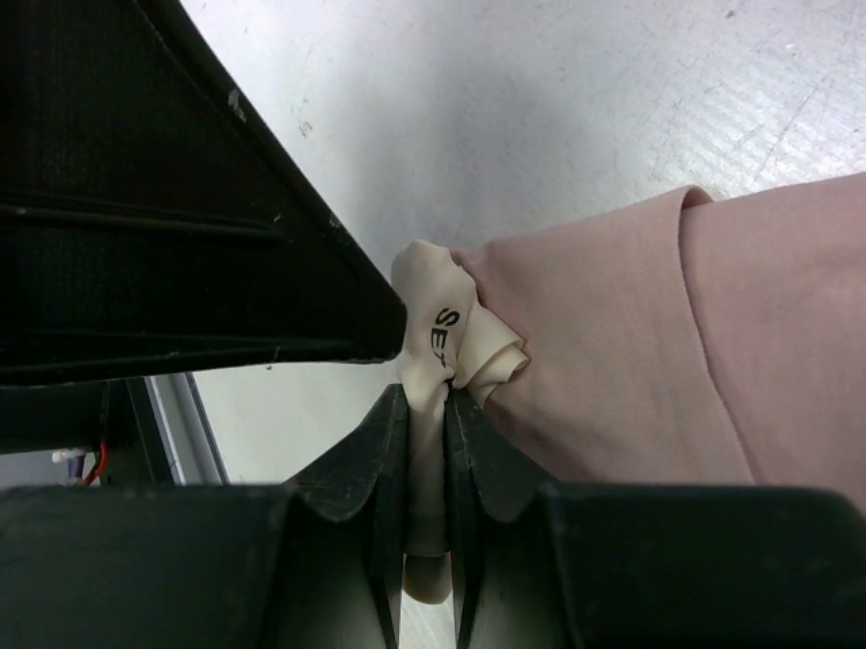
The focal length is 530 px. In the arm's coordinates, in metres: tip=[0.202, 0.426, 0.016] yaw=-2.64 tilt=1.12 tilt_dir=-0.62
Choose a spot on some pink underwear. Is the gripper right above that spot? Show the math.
Pink underwear: at (635, 365)
Spot straight below the gripper: (446, 388)
Gap right in the image: about 0.056 m
Gap up in the image: about 0.006 m
Image right, in the arm's axes = (cos(yaw), sin(yaw)) = (cos(-2.64), sin(-2.64)) = (-0.877, -0.481)
Image up, in the arm's axes = (-sin(yaw), cos(yaw)) = (0.481, -0.877)
Move = gap right * image right + gap up * image up = 0.056 * (-0.877, -0.481) + 0.006 * (0.481, -0.877) = (-0.046, -0.032) m
New position = tip + move = (0.202, 0.426) + (-0.046, -0.032) = (0.156, 0.394) m
Distance to move = sqrt((-0.046)^2 + (-0.032)^2) = 0.056 m
Lined up (within 0.02 m)? 0.056 >= 0.02, so no
